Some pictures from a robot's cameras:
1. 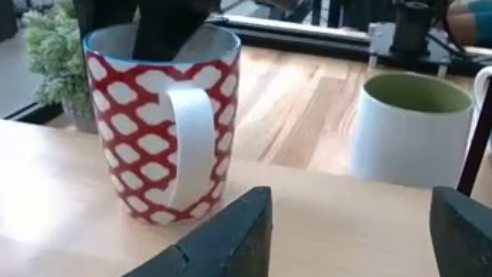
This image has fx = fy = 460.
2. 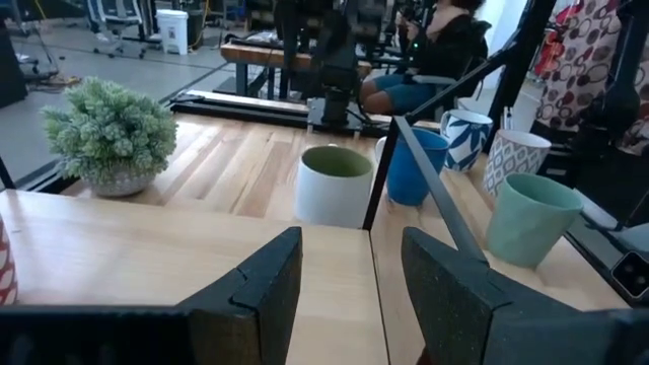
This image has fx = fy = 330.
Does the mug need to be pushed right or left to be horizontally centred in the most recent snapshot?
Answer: Left.
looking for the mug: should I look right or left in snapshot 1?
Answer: Left.
